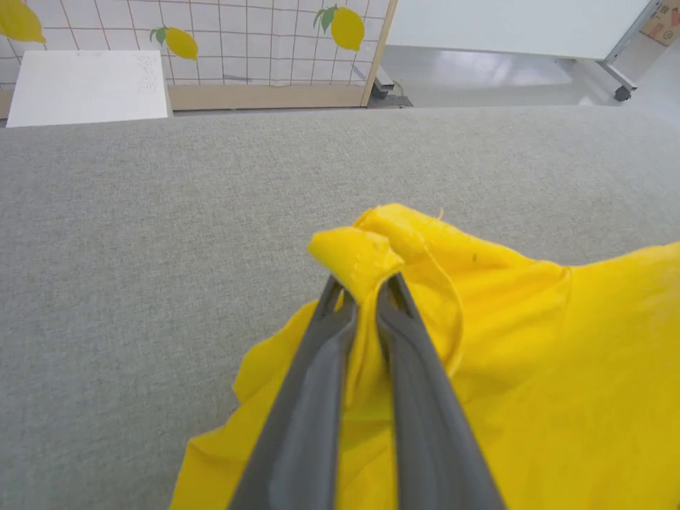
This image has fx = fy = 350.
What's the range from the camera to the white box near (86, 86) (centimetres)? 55.5 centimetres
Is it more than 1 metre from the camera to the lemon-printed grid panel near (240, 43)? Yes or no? No
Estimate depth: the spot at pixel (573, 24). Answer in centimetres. 111.0 centimetres
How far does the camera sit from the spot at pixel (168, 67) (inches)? 26.2 inches
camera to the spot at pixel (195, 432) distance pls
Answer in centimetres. 15.8 centimetres
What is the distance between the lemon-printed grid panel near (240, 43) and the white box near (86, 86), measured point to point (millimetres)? 285 millimetres
